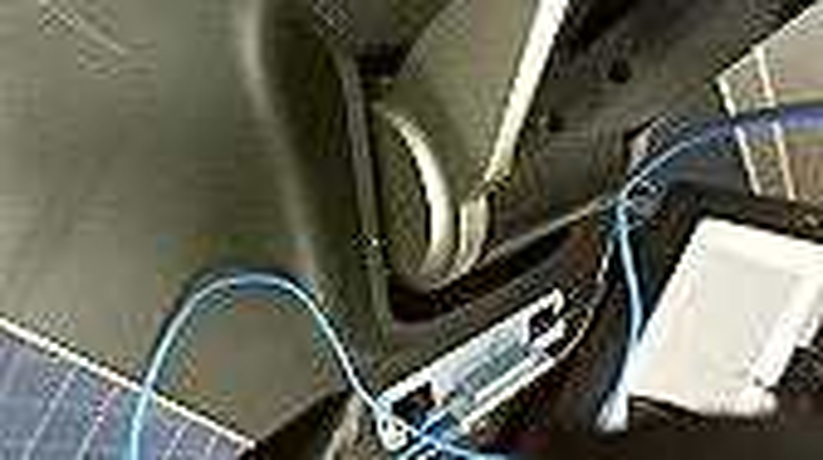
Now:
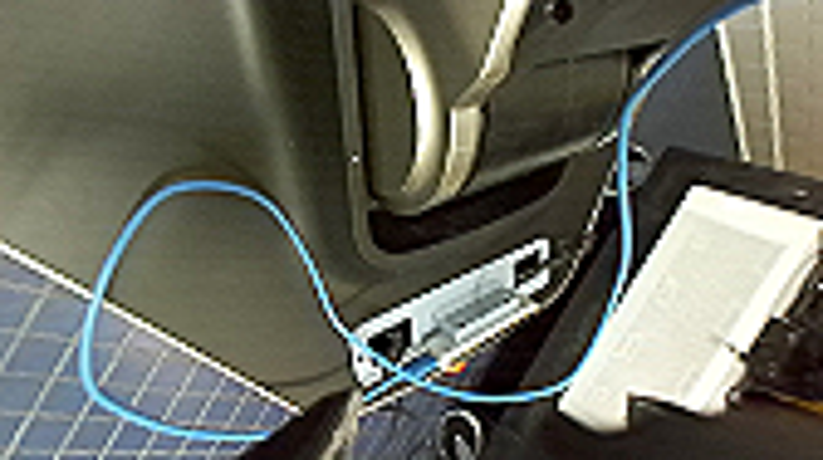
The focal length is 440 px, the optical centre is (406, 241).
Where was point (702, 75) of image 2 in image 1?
[703, 108]
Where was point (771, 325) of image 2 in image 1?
[799, 355]
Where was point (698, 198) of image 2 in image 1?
[708, 230]
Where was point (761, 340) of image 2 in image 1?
[790, 372]
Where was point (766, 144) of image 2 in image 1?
[773, 168]
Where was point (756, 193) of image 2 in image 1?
[766, 222]
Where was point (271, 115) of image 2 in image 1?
[295, 205]
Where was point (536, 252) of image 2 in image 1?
[550, 305]
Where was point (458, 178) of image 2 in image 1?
[471, 256]
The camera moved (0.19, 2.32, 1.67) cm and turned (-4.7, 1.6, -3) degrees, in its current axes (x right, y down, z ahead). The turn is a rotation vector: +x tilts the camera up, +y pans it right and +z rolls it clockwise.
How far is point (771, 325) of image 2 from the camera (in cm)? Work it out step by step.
Match in image 1: (799, 355)
Lens distortion: small
Corrected for the turn = (799, 355) rotated by (4.7, -1.6, 3) degrees = (765, 334)
Parallax in y = 334 − 325 = 9 px, too small to triangulate
Depth by eye ≈ 81.6 cm
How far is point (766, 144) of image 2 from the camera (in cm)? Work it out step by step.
Match in image 1: (773, 168)
Lens distortion: small
Corrected for the turn = (773, 168) rotated by (4.7, -1.6, 3) degrees = (762, 151)
Parallax in y = 151 − 144 = 7 px, too small to triangulate
Depth by eye ≈ 151.2 cm
